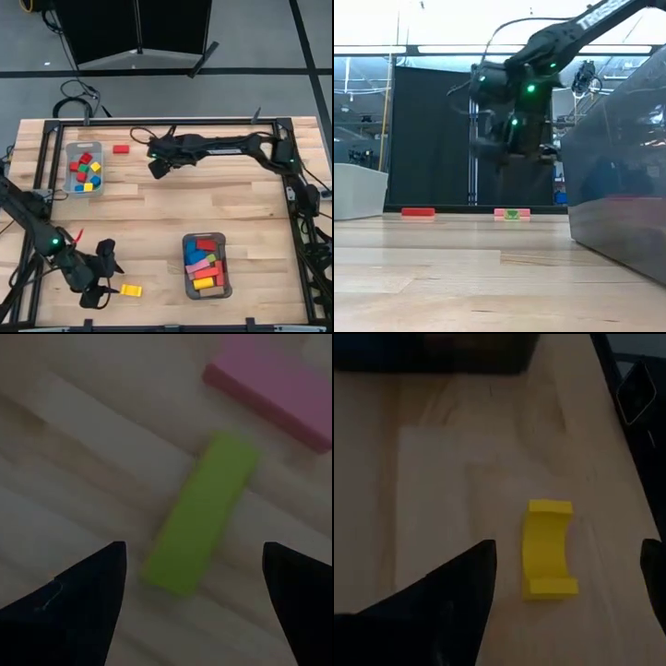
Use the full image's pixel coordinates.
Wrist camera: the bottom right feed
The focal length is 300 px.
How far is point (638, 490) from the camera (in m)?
0.259
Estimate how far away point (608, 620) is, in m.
0.206
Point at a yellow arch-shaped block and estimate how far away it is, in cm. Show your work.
Location: (549, 549)
Edges: (547, 499), (550, 599)
Apparent size = sqrt((550 - 547)**2 + (599 - 499)**2) = 100 px
True size ~ 6.4 cm
Depth = focal length * true size / apparent size = 300 * 6.4 / 100 = 19.2 cm
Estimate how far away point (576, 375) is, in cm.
30.1
